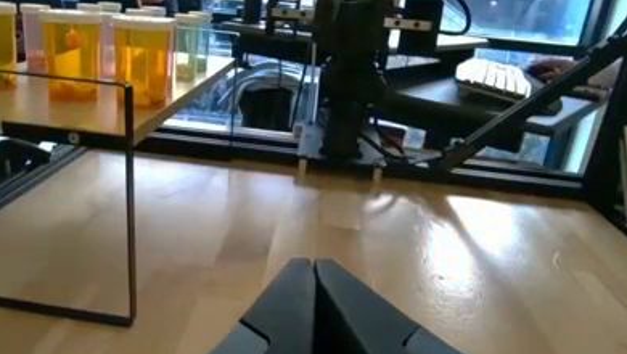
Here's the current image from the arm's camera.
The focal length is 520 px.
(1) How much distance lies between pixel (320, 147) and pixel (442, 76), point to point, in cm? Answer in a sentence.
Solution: The 3D distance between pixel (320, 147) and pixel (442, 76) comes to 49.5 centimeters.
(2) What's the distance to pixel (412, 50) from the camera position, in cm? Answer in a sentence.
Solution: The estimated depth of pixel (412, 50) from the camera is 58.1 centimeters.
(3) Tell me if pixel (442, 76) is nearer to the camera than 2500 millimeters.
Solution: yes
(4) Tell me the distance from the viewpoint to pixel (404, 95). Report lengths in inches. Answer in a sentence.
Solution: The distance from the camera to pixel (404, 95) is 38.6 inches.
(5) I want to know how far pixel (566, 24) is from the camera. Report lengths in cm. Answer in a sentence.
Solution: Pixel (566, 24) appears at a camera distance of 307.2 centimeters.
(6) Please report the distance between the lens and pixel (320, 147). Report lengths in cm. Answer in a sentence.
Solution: In this image, the depth of pixel (320, 147) is roughly 76.9 centimeters.
